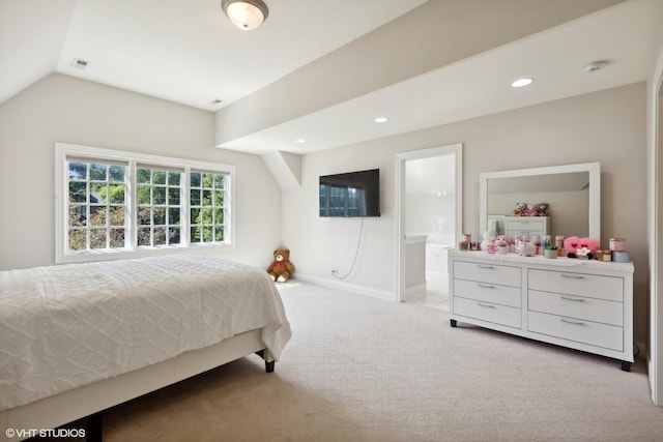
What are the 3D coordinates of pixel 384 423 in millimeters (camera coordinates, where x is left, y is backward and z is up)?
(-298, -1671, -1133)

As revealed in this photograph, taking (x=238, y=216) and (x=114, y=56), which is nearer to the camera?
(x=114, y=56)

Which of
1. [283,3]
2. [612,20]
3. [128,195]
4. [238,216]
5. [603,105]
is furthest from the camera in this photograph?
[238,216]

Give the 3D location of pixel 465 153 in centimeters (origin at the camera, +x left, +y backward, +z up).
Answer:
(-155, -346, 78)

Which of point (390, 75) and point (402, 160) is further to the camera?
point (402, 160)

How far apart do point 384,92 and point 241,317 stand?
216 cm

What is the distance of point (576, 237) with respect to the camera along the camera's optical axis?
105 inches

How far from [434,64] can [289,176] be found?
136 inches

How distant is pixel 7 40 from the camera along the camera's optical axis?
6.77 feet

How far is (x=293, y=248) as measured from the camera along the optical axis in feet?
18.1

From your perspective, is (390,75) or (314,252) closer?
(390,75)

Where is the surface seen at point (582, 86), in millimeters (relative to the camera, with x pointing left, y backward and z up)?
(-2151, -2564, 1153)

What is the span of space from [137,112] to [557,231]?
5093 millimetres

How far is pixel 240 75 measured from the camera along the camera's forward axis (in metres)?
3.38

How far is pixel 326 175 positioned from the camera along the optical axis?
193 inches

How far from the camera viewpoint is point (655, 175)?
1.87 meters

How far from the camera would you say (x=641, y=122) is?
8.18 feet

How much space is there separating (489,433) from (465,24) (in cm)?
253

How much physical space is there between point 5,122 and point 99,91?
963 mm

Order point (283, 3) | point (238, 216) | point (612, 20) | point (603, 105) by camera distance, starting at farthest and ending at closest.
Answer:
point (238, 216)
point (603, 105)
point (283, 3)
point (612, 20)

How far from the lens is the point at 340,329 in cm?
308

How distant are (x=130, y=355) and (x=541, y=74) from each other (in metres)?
3.33

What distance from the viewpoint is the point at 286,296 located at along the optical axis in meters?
4.32
